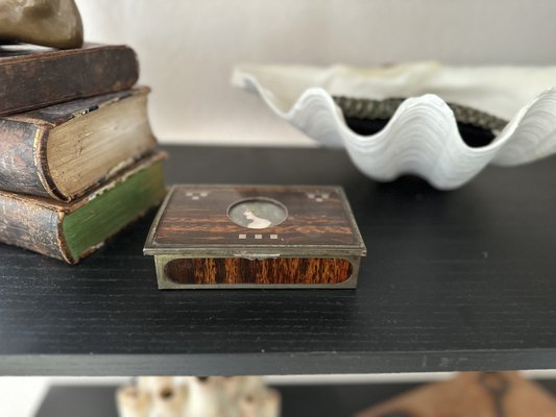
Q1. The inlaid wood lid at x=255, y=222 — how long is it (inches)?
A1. 5.3

